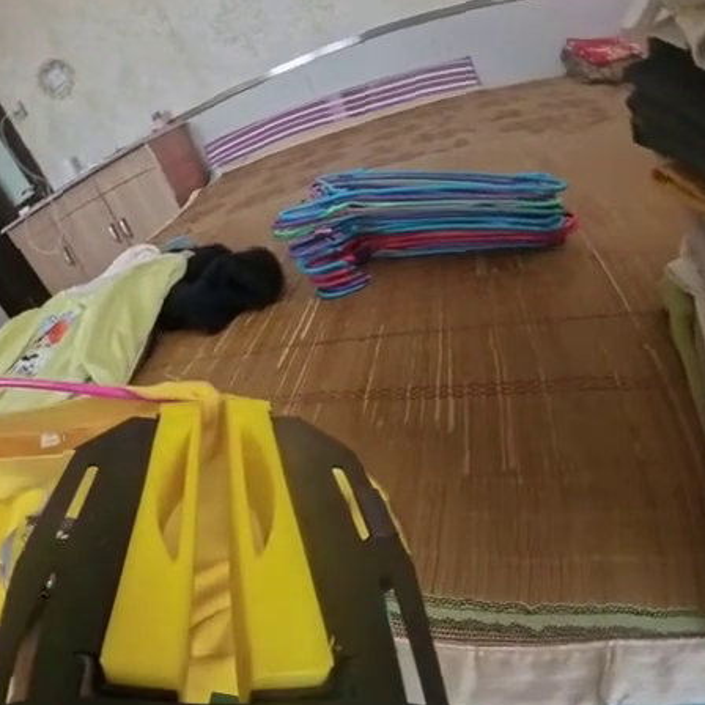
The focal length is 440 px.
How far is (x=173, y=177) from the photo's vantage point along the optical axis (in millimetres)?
1889

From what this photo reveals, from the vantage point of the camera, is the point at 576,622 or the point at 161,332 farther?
the point at 161,332

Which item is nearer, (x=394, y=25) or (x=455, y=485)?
(x=455, y=485)

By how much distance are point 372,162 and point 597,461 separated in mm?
1096

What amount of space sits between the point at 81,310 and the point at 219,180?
1.465 m

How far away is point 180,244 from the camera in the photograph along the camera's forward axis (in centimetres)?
107.7

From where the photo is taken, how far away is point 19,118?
6.717 ft

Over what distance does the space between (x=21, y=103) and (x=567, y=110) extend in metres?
2.834

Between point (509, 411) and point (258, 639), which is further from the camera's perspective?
point (509, 411)

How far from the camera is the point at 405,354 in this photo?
0.448 metres

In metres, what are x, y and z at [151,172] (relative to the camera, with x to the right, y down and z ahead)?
(-0.862, -0.853, 1.803)

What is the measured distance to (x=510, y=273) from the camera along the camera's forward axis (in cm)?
53.0

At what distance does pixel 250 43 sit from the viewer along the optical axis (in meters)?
1.803

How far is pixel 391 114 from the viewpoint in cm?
189.9

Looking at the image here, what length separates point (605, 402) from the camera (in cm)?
33.6

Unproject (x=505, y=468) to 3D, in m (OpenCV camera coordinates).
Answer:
(0.113, 0.078, 0.310)

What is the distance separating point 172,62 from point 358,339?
217.1cm

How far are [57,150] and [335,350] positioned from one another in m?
2.728

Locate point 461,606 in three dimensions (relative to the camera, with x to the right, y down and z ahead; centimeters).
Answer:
(7.2, 14.3, 23.4)

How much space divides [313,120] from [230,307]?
5.535 ft

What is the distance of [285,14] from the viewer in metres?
1.715

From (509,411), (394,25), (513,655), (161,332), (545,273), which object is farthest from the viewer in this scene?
(394,25)

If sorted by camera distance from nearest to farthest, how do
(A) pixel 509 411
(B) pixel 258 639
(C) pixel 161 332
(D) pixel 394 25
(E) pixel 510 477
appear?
(B) pixel 258 639, (E) pixel 510 477, (A) pixel 509 411, (C) pixel 161 332, (D) pixel 394 25
